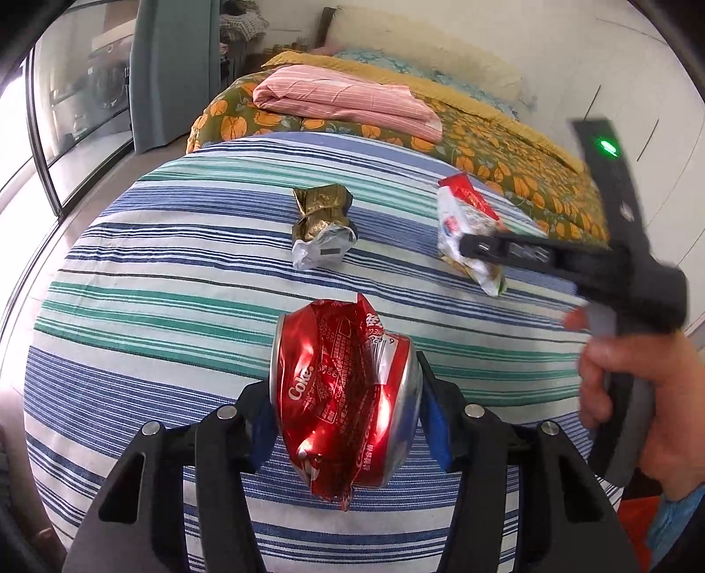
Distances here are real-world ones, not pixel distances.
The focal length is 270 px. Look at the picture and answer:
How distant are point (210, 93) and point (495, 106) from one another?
2028 millimetres

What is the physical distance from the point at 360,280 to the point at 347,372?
121mm

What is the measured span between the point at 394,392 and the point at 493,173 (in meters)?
0.52

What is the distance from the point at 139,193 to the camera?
20.8 centimetres

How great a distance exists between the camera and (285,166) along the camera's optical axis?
11.11 inches

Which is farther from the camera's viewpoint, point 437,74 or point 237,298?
point 437,74

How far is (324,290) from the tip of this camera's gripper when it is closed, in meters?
0.07

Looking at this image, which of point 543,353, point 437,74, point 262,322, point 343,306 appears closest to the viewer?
point 343,306

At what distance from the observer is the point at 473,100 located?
0.95 m

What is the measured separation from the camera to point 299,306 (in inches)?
6.99

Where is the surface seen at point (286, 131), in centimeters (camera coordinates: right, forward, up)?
(-10.2, 35.9, 25.6)

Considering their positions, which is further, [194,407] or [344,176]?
[344,176]

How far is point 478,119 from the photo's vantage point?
0.82 metres

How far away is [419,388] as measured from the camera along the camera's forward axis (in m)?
0.09

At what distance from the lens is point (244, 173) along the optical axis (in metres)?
0.26

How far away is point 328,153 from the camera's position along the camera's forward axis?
317 mm

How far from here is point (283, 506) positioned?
4.01 inches

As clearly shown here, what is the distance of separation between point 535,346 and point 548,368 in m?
0.03

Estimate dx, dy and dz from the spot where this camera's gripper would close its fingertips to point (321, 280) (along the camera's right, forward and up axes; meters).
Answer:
(-0.022, 0.064, 0.045)

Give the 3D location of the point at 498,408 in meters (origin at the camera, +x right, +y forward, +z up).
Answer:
(0.106, 0.162, -0.082)

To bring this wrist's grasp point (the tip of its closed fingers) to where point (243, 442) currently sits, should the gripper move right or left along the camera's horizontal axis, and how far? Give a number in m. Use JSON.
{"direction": "left", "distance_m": 0.030}

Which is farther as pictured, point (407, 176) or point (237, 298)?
point (407, 176)

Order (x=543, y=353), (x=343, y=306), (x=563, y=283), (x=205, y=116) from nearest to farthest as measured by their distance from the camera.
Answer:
(x=343, y=306) < (x=543, y=353) < (x=563, y=283) < (x=205, y=116)

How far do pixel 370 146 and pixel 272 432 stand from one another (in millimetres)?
407

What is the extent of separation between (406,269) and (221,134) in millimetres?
368

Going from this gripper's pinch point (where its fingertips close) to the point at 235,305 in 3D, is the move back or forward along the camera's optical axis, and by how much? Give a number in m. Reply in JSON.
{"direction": "forward", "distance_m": 0.036}

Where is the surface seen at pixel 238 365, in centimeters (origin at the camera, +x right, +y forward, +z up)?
(-6.5, 14.3, -4.1)
